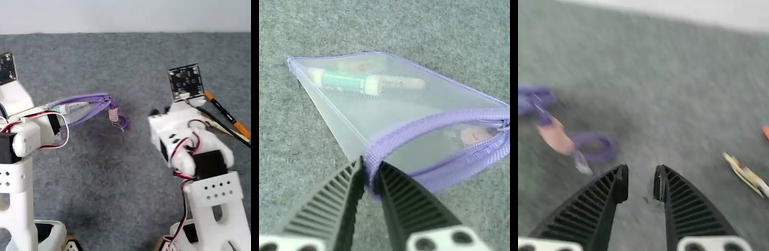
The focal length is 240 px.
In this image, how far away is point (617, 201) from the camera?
0.380 feet

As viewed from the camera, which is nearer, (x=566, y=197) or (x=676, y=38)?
(x=566, y=197)

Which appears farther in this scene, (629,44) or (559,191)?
(629,44)

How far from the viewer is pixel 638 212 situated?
0.863 ft

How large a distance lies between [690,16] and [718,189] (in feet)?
0.974

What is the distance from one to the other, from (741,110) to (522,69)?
32.3 centimetres

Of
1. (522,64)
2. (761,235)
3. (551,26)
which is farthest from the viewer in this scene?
(551,26)

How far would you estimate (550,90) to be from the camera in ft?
1.113

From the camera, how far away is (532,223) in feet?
0.845

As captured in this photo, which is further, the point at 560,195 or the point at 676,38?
the point at 676,38

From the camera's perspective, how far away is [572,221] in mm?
84

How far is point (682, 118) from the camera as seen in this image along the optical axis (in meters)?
0.318

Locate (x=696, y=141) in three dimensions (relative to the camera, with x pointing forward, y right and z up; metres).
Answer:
(0.302, 0.068, -0.021)

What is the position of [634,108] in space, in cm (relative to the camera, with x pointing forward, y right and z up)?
(32.5, -1.2, 2.3)

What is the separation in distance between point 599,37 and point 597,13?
0.196 feet

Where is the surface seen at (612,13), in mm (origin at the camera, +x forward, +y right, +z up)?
(418, -54, 197)

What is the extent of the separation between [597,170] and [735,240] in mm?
229

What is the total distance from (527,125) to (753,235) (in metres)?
0.301

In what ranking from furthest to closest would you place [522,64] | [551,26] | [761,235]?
[551,26] → [522,64] → [761,235]

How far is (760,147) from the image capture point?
0.299m

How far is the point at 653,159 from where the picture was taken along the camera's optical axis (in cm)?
29.1

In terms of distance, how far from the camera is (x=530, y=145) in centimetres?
29.9

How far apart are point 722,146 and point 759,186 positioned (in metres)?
0.062
